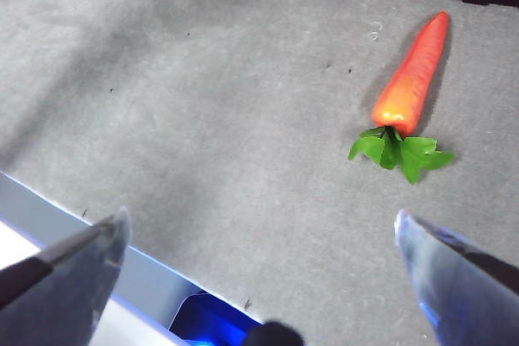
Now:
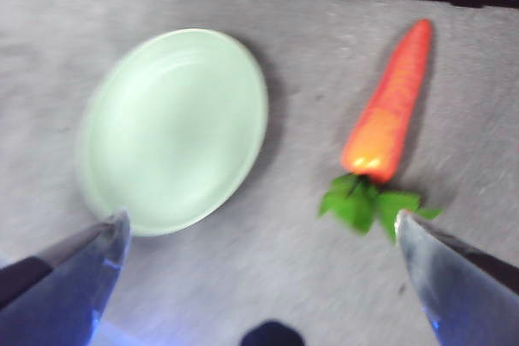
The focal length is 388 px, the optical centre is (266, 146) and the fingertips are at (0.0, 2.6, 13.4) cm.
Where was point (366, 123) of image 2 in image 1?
[395, 85]
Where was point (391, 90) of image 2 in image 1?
[416, 61]
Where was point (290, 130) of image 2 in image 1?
[323, 96]
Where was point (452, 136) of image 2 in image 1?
[463, 104]
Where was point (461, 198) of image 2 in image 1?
[469, 152]
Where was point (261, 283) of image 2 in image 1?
[292, 218]
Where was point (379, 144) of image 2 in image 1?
[405, 101]
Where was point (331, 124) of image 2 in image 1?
[359, 92]
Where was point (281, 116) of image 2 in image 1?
[315, 84]
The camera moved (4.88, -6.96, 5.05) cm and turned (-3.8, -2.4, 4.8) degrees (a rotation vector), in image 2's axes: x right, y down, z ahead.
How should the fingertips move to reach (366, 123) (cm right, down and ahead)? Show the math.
Match in image 1: (395, 85)
Lens distortion: small
Without the rotation = (395, 85) rotated by (3.8, 2.4, -4.8) degrees = (408, 46)
Shift in y = 46 − 123 = -77 px
Pixels from centre = 46 − 146 = -100 px
Depth = (focal length × move down − pixels from centre × move ahead) / shift = (388 × (-6.96) − (-100) × 5.05) / (-77) = (-2700.48 − (-505)) / (-77) = -2195.48 / (-77) = 28.5 cm
Right of the camera = (x − centre x) × depth / focal length = (366 − 266) × 28.5 / 388 = 7.3 cm
Down from the camera = (y − centre y) × depth / focal length = (123 − 146) × 28.5 / 388 = -1.7 cm
From the fingertips = (right, down, depth) − fingertips = (7.3, -1.7, 28.5) − (0.0, 2.6, 13.4) = (7.3, -4.3, 15.1) cm
If I closed now, would that point be between the fingertips? no
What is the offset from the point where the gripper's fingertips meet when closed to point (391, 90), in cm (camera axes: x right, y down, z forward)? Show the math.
Match in image 1: (416, 61)
Lens distortion: small
Without the rotation = (416, 61) rotated by (3.8, 2.4, -4.8) degrees = (429, 18)
Shift in y = 18 − 90 = -72 px
Pixels from centre = 18 − 146 = -128 px
Depth = (focal length × move down − pixels from centre × move ahead) / shift = (388 × (-6.96) − (-128) × 5.05) / (-72) = (-2700.48 − (-646.4)) / (-72) = -2054.08 / (-72) = 28.5 cm
Right of the camera = (x − centre x) × depth / focal length = (391 − 266) × 28.5 / 388 = 9.2 cm
Down from the camera = (y − centre y) × depth / focal length = (90 − 146) × 28.5 / 388 = -4.1 cm
From the fingertips = (right, down, depth) − fingertips = (9.2, -4.1, 28.5) − (0.0, 2.6, 13.4) = (9.2, -6.7, 15.1) cm
If I closed now, would that point be between the fingertips? no
